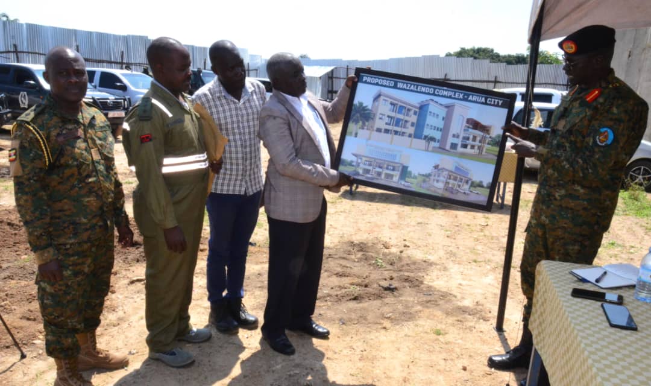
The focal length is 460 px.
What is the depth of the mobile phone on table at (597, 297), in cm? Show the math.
Opposite edges: (571, 291), (623, 300)
Actual size ~ 23.9 cm
Size in pixels = sqrt((623 - 571)**2 + (300 - 291)**2) = 53 px
Depth = focal length * actual size / size in pixels = 460 * 23.9 / 53 = 207.4 cm
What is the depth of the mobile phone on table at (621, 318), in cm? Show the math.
Opposite edges: (601, 303), (637, 330)
Actual size ~ 18.3 cm
Size in pixels = sqrt((637 - 601)**2 + (330 - 303)**2) = 45 px
Depth = focal length * actual size / size in pixels = 460 * 18.3 / 45 = 187.1 cm
